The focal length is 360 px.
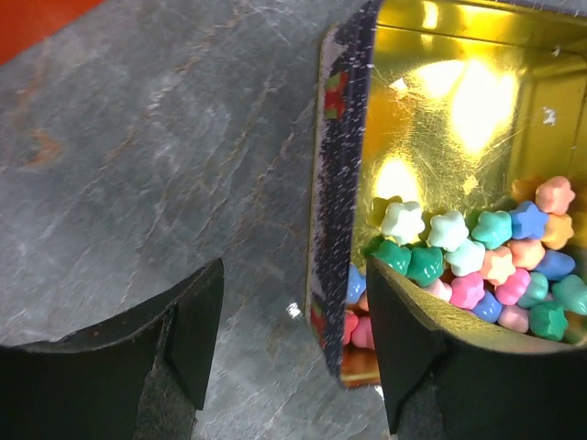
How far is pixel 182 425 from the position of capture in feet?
0.32

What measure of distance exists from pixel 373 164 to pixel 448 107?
52 mm

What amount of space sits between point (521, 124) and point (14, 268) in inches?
10.98

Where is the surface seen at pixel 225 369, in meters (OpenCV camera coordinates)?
(-0.042, 0.085, 0.206)

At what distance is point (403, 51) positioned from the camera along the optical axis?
182mm

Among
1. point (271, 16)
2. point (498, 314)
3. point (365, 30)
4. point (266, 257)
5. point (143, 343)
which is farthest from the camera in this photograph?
point (498, 314)

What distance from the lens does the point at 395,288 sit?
108 millimetres

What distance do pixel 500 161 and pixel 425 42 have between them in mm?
83

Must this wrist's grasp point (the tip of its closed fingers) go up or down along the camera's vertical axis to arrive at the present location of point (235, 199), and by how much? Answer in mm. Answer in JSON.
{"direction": "up", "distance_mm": 30}

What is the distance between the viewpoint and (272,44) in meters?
0.17

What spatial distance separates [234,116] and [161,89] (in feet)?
0.11

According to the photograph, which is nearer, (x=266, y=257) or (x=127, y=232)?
(x=127, y=232)

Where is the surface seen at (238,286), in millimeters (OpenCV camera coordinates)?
(-33, 36, 196)

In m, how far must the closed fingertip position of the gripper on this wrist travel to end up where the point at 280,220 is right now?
0.05

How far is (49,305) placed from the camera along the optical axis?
0.570 feet

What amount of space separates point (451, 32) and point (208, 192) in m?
0.15

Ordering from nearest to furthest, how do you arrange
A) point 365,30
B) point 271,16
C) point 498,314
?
point 365,30 → point 271,16 → point 498,314

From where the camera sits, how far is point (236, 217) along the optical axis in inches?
7.35

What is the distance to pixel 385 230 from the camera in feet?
0.63

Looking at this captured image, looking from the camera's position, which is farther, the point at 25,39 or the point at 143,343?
the point at 25,39

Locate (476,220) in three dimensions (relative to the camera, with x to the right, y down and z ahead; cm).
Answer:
(10.7, 0.0, 21.5)

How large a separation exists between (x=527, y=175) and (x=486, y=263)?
0.06 meters

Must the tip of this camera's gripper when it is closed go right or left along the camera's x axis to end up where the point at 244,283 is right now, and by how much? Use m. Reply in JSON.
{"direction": "left", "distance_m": 0.028}

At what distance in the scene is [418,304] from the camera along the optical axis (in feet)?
0.31

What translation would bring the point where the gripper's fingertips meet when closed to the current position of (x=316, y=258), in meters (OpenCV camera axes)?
(0.011, 0.001, 0.036)

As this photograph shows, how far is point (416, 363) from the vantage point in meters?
0.09

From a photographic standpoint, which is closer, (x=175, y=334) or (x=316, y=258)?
(x=175, y=334)
